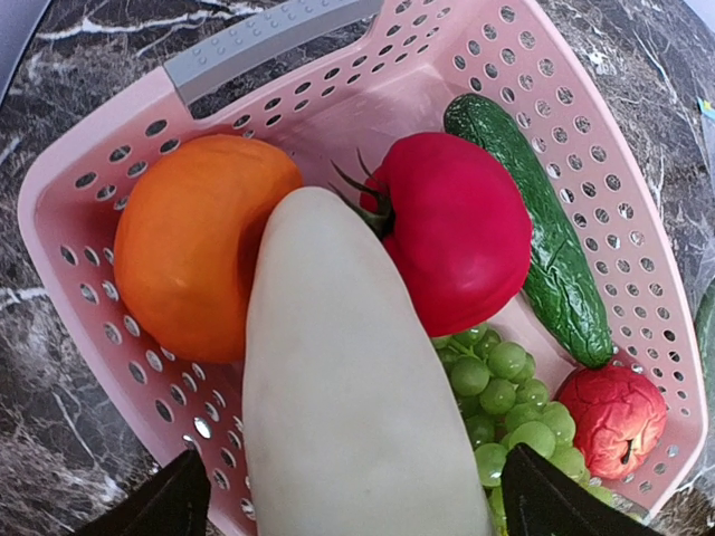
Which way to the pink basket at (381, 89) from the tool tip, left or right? Right
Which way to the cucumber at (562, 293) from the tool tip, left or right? Right
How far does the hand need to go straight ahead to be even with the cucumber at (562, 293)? ~8.9 centimetres
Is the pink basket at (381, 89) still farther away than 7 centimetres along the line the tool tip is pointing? Yes
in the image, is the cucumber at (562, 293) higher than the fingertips Yes
